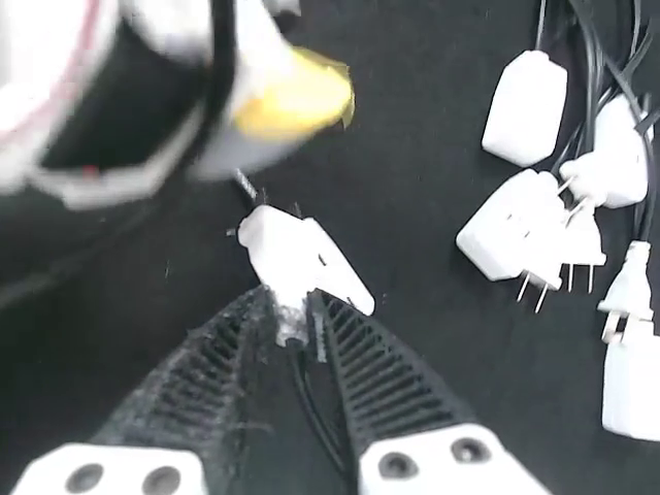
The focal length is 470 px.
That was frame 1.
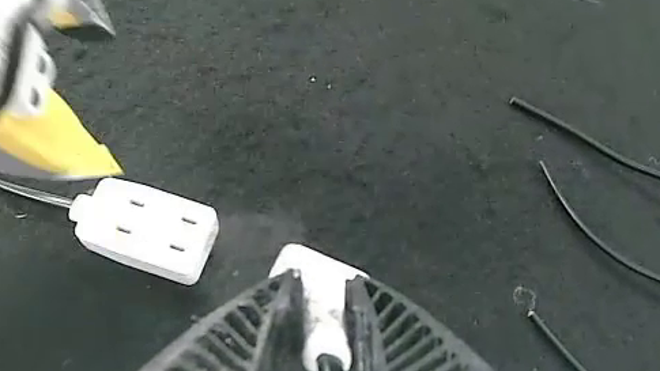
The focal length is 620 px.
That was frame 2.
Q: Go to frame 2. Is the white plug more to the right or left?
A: left
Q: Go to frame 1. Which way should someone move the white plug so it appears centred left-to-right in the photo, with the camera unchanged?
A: left
